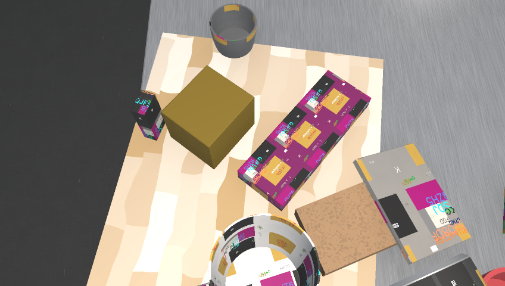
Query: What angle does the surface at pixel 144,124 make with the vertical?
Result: 0 deg
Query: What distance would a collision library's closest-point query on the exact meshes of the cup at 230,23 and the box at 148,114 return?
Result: 4 inches
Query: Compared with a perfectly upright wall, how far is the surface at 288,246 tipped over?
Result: 4 deg
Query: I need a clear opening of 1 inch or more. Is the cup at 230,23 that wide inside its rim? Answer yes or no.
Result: Yes
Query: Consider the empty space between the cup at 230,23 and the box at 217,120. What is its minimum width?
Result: 2 inches
